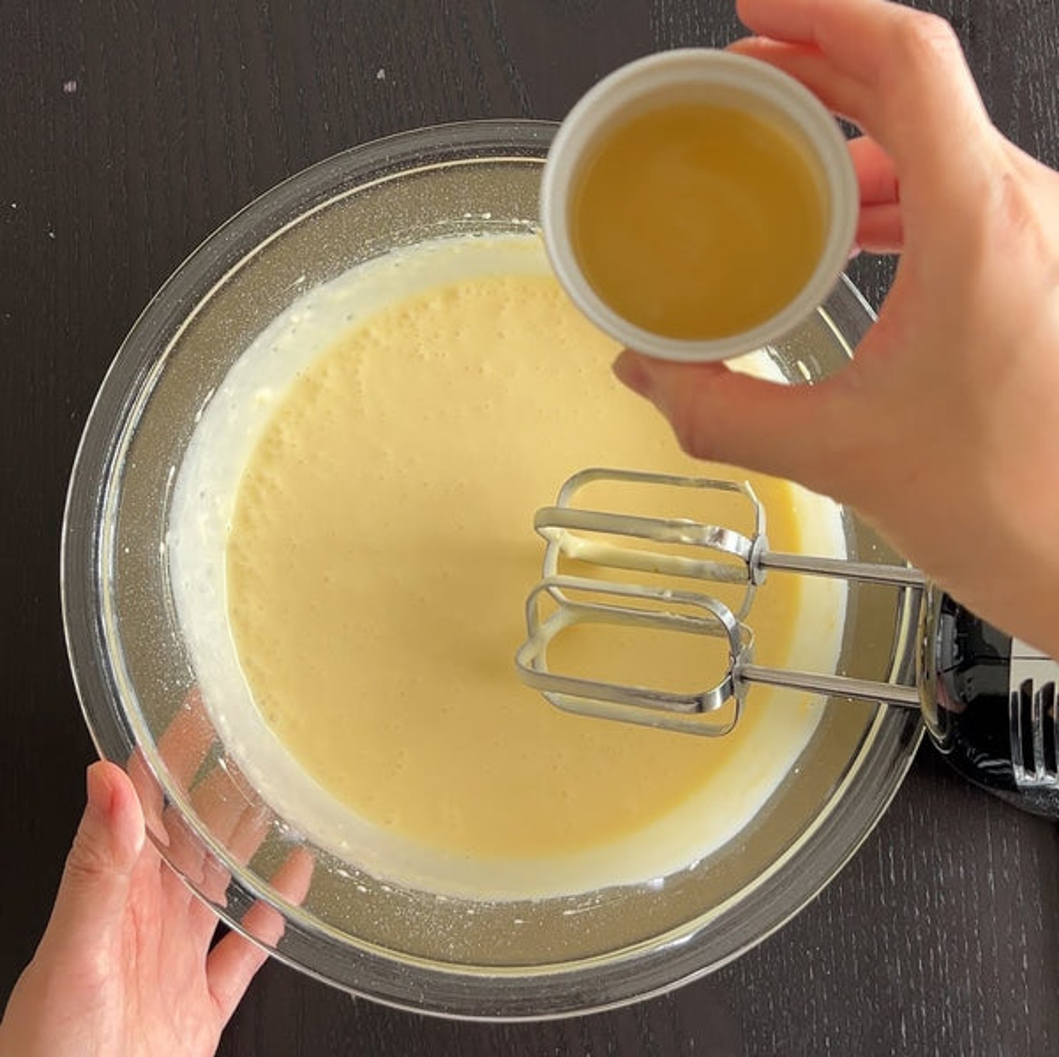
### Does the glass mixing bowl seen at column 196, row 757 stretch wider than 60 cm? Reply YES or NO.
NO

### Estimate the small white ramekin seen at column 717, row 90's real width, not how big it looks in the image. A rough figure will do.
Looks like 7 cm.

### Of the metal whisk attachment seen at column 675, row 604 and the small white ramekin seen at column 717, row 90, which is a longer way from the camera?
The metal whisk attachment, by depth.

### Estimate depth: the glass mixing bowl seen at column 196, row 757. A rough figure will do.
I'd say 52 cm.

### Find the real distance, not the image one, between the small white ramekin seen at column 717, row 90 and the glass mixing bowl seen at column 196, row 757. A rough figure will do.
~26 cm

